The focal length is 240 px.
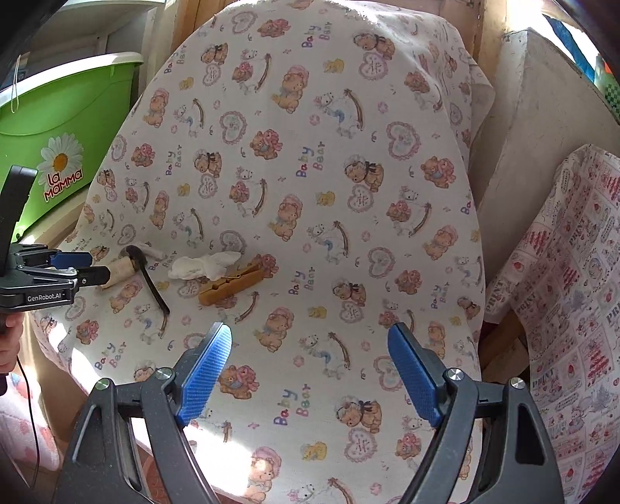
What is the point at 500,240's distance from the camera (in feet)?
1.09

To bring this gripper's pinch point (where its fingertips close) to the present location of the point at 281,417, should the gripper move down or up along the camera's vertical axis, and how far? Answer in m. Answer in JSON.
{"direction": "down", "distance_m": 0.079}

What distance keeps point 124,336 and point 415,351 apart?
0.762 feet

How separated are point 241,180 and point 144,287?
158mm

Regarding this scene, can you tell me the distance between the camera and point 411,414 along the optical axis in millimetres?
157

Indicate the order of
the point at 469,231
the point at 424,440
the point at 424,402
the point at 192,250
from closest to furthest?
the point at 424,402 < the point at 424,440 < the point at 469,231 < the point at 192,250

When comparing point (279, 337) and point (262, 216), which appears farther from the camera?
point (262, 216)

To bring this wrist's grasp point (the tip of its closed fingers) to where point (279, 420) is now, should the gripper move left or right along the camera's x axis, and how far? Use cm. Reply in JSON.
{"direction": "left", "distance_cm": 2.4}

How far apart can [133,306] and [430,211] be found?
0.32m

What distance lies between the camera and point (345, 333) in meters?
0.22

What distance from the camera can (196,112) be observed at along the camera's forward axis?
20.6 centimetres

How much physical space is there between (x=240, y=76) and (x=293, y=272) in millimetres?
222

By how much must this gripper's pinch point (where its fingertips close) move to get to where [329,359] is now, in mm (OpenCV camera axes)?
(16, 49, 64)

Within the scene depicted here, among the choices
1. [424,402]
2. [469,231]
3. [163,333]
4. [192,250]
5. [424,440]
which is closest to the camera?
[424,402]

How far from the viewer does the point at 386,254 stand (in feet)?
0.83

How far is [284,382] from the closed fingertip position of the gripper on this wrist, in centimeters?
7.6

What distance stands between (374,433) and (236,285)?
184mm

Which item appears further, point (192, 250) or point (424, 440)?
point (192, 250)

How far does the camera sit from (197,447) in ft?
0.38

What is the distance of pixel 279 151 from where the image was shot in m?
0.21

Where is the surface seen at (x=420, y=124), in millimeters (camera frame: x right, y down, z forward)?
(99, -123, 171)

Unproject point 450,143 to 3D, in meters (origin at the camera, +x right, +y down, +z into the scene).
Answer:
(0.128, -0.107, 0.169)

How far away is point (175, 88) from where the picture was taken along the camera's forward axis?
18.8 centimetres

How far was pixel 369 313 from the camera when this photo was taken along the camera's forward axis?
0.24 metres

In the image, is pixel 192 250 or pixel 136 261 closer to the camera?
pixel 136 261

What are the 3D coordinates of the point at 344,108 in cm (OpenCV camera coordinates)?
(3.1, -13.8, 18.2)

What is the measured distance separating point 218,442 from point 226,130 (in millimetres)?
280
